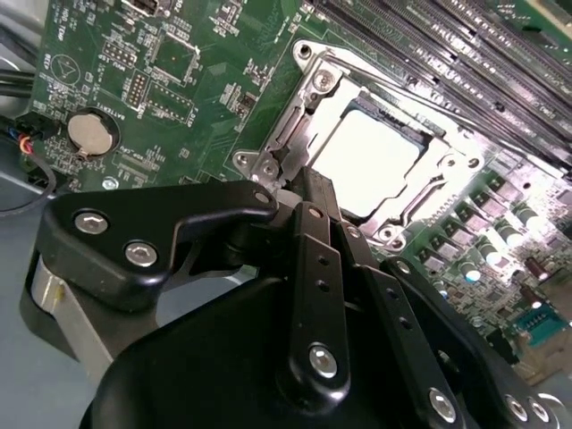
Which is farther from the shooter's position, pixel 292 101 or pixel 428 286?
pixel 292 101

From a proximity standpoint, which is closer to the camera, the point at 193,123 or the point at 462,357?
the point at 462,357

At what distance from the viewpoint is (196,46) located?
0.476ft

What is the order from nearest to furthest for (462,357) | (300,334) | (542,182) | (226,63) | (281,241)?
1. (300,334)
2. (462,357)
3. (281,241)
4. (226,63)
5. (542,182)

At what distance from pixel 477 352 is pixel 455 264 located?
0.396 ft

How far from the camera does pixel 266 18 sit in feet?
0.454

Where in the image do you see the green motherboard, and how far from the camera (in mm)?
(206,80), 152 mm

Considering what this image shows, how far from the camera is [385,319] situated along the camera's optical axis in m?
0.081

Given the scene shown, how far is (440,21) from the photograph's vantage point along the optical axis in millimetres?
134

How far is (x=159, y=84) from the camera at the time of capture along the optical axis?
0.503 ft

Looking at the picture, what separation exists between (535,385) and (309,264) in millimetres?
205

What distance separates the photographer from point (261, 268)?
0.111 meters

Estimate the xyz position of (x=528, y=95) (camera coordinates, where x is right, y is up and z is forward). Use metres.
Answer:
(0.104, 0.050, 0.149)

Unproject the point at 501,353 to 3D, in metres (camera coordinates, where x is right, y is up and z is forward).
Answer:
(0.133, -0.086, 0.215)

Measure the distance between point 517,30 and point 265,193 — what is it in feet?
0.382

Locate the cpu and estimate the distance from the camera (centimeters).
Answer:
[368,158], 15.8 centimeters

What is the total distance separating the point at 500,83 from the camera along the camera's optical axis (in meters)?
0.144

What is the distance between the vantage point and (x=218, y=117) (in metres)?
0.160

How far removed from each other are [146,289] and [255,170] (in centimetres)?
10.7
